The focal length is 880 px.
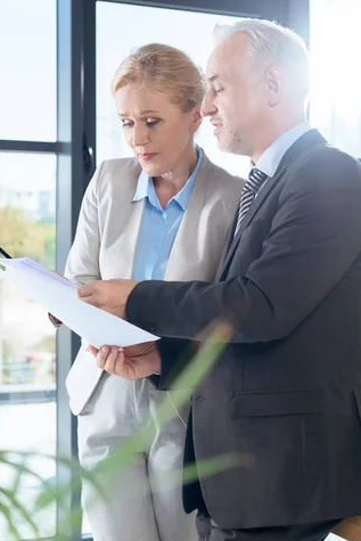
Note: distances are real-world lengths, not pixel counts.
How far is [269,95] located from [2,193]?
6.33ft

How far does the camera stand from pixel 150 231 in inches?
76.5

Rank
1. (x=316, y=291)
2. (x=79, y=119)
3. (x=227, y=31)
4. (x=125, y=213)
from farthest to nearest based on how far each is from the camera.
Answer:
(x=79, y=119), (x=125, y=213), (x=227, y=31), (x=316, y=291)

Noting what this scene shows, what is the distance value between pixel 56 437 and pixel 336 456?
87.4 inches

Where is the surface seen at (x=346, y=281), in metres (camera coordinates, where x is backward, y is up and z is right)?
(-1.40, -0.02, 0.27)

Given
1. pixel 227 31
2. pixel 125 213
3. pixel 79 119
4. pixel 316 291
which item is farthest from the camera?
pixel 79 119

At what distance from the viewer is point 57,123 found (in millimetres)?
3417

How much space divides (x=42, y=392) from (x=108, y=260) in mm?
1636

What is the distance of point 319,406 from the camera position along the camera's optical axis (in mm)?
1392

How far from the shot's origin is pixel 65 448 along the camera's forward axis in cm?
51

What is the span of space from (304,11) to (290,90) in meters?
2.25

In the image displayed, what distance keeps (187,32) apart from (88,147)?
66 cm

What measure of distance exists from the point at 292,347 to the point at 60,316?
0.38 metres

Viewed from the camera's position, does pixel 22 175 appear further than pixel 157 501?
Yes

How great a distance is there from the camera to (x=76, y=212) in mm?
3341

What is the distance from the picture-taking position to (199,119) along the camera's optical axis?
1943 mm

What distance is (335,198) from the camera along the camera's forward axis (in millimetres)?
1372

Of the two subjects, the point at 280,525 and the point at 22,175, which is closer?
the point at 280,525

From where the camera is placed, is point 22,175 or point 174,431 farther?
point 22,175

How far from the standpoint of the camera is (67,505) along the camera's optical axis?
14.5 inches

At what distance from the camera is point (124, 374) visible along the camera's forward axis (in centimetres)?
170

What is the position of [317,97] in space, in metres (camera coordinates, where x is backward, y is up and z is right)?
(-3.78, 0.75, 0.59)

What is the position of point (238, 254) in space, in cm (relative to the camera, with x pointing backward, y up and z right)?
(-148, 3, 10)
